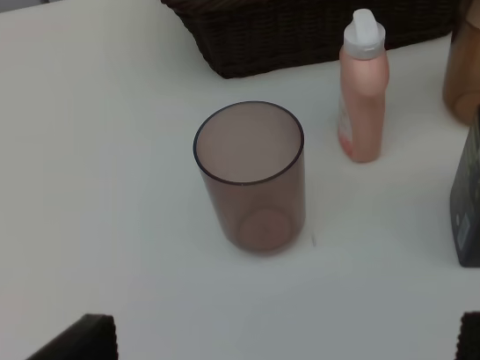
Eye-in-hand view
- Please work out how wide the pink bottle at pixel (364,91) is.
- My estimate is 3.3 centimetres.
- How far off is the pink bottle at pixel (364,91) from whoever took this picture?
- About 38.4 centimetres.
